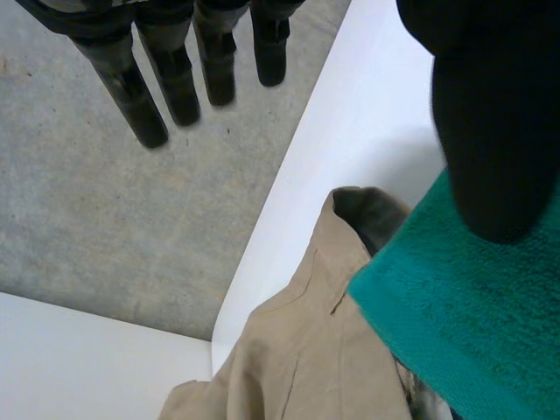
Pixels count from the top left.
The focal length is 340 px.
Query: Which is closer: point <194, 388>, point <214, 126>?
Result: point <194, 388>
Query: Between point <360, 168> and point <108, 143>, which is at greater depth?
Result: point <108, 143>
Query: Judging from the image, how far is point <360, 168> from point <38, 150>?
Result: 459 mm
Query: As seen in the photo, which lies farther from the camera: point <347, 63> or point <36, 280>?
Result: point <36, 280>
Query: distance from camera to point <38, 150>?
Result: 486 mm
Query: Tell me the distance between point <347, 63> and point <36, 280>.
Result: 562 mm
